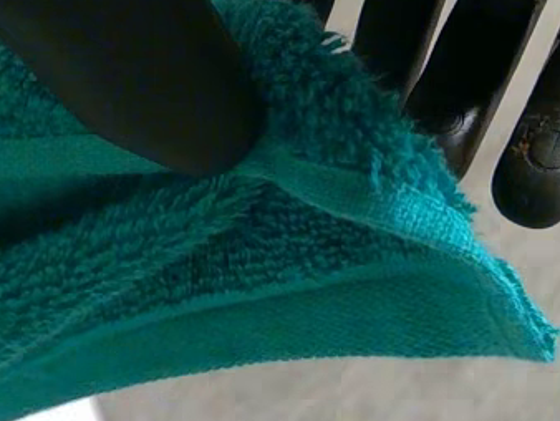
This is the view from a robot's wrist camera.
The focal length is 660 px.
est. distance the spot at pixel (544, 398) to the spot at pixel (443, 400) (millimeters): 103
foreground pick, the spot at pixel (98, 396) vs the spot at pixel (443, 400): spot at pixel (443, 400)
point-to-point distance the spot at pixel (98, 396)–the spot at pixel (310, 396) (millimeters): 259
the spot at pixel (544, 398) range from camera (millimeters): 646
